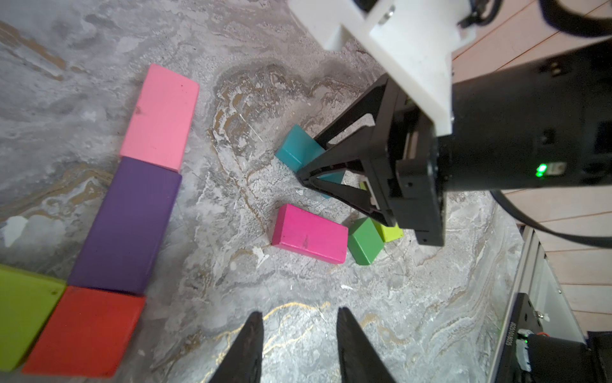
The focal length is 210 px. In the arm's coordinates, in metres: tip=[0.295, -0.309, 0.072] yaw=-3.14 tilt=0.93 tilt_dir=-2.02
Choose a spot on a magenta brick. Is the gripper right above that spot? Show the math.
Magenta brick: pixel (309, 234)
Spot straight below the gripper: (256, 304)
Error right in the picture: about 0.031 m
Error up in the picture: about 0.044 m
Picture right, in the arm's axes = (cos(yaw), sin(yaw)) = (cos(-3.14), sin(-3.14)) = (-1.000, -0.002)
Picture up, in the arm's axes = (-sin(yaw), cos(yaw)) = (0.002, -1.000)
Move = error right * picture right + error up * picture up = 0.031 * (-1.000, -0.002) + 0.044 * (0.002, -1.000) = (-0.031, -0.044) m
New position = tip + move = (0.295, -0.309) + (-0.031, -0.044) = (0.264, -0.353) m
Length of the move = sqrt((-0.031)^2 + (-0.044)^2) = 0.054 m
Lined up (within 0.02 m)? 0.054 >= 0.02, so no
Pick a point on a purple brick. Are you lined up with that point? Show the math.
Purple brick: pixel (126, 225)
Spot straight below the gripper: (256, 304)
Error right in the picture: about -0.076 m
Error up in the picture: about 0.039 m
Picture right, in the arm's axes = (cos(yaw), sin(yaw)) = (cos(-3.14), sin(-3.14)) = (-1.000, -0.002)
Picture up, in the arm's axes = (-sin(yaw), cos(yaw)) = (0.002, -1.000)
Move = error right * picture right + error up * picture up = -0.076 * (-1.000, -0.002) + 0.039 * (0.002, -1.000) = (0.076, -0.039) m
New position = tip + move = (0.295, -0.309) + (0.076, -0.039) = (0.371, -0.348) m
Length of the move = sqrt(0.076^2 + (-0.039)^2) = 0.085 m
Lined up (within 0.02 m)? 0.085 >= 0.02, so no
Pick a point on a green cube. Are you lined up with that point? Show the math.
Green cube: pixel (364, 240)
Spot straight below the gripper: (256, 304)
Error right in the picture: about 0.089 m
Error up in the picture: about 0.044 m
Picture right, in the arm's axes = (cos(yaw), sin(yaw)) = (cos(-3.14), sin(-3.14)) = (-1.000, -0.002)
Picture up, in the arm's axes = (-sin(yaw), cos(yaw)) = (0.002, -1.000)
Move = error right * picture right + error up * picture up = 0.089 * (-1.000, -0.002) + 0.044 * (0.002, -1.000) = (-0.089, -0.044) m
New position = tip + move = (0.295, -0.309) + (-0.089, -0.044) = (0.206, -0.353) m
Length of the move = sqrt((-0.089)^2 + (-0.044)^2) = 0.099 m
Lined up (within 0.02 m)? 0.099 >= 0.02, so no
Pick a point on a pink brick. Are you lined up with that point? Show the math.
Pink brick: pixel (160, 116)
Spot straight below the gripper: (256, 304)
Error right in the picture: about -0.072 m
Error up in the picture: about 0.099 m
Picture right, in the arm's axes = (cos(yaw), sin(yaw)) = (cos(-3.14), sin(-3.14)) = (-1.000, -0.002)
Picture up, in the arm's axes = (-sin(yaw), cos(yaw)) = (0.002, -1.000)
Move = error right * picture right + error up * picture up = -0.072 * (-1.000, -0.002) + 0.099 * (0.002, -1.000) = (0.072, -0.099) m
New position = tip + move = (0.295, -0.309) + (0.072, -0.099) = (0.367, -0.408) m
Length of the move = sqrt(0.072^2 + (-0.099)^2) = 0.122 m
Lined up (within 0.02 m)? 0.122 >= 0.02, so no
